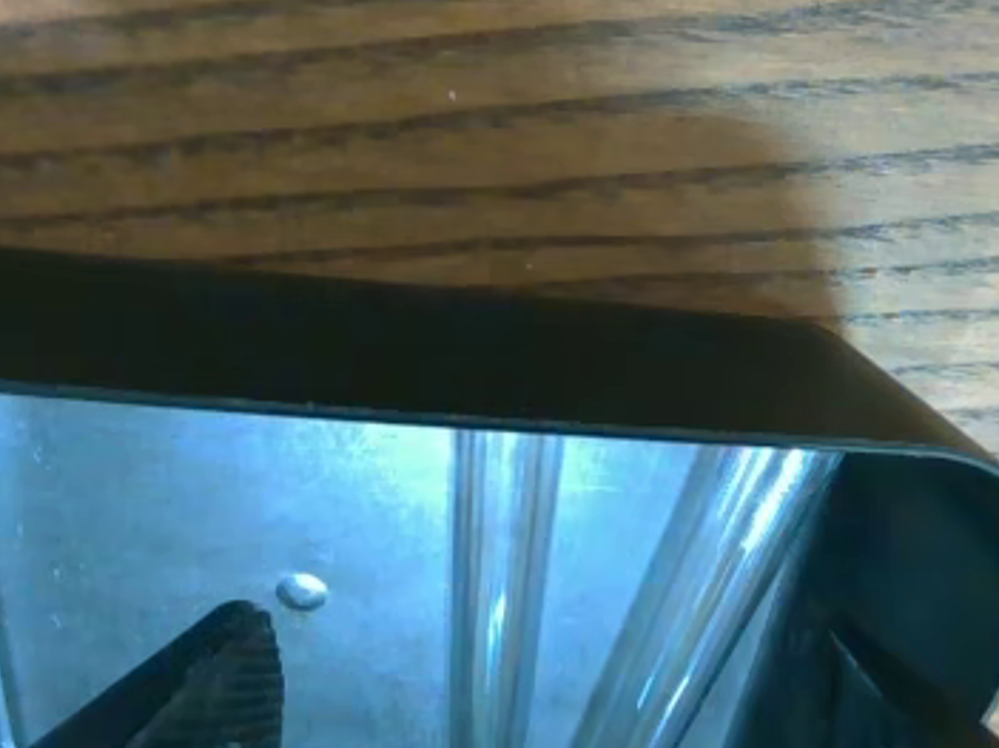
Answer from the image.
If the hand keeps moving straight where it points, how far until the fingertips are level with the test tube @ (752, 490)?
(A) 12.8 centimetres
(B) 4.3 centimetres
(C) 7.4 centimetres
(B) 4.3 centimetres
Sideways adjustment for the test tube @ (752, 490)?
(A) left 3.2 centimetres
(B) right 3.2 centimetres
(B) right 3.2 centimetres
